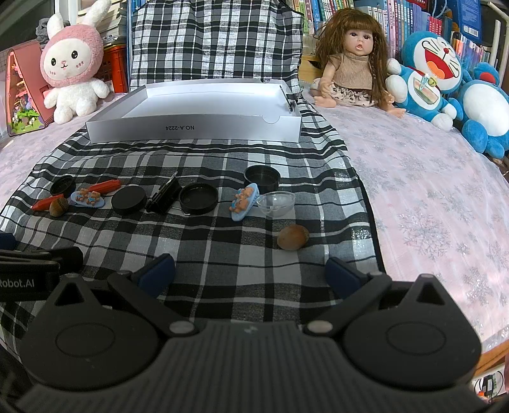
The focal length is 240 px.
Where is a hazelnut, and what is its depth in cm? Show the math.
Location: (293, 241)
Endpoints: (276, 237), (309, 237)
Apparent size = 309 - 276 = 33 px
Actual size ≈ 2.3 cm
Distance = focal length × actual size / apparent size = 240 × 2.3 / 33 = 16.7 cm
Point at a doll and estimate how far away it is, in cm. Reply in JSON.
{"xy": [353, 60], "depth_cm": 40.2}
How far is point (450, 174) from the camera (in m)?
0.261
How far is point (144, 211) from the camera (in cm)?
19.1
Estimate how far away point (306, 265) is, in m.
0.155
